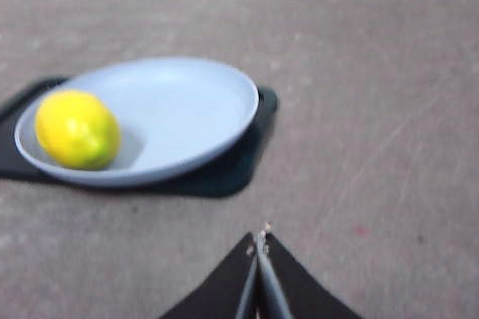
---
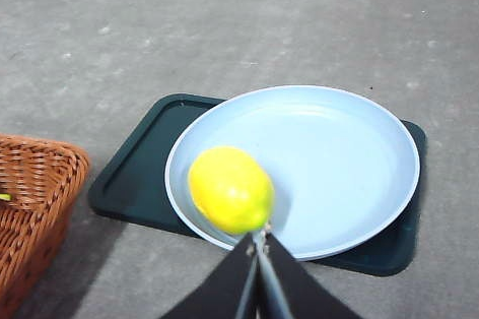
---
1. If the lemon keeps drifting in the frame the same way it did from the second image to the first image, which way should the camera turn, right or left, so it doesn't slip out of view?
left
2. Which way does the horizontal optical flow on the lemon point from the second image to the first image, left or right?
left
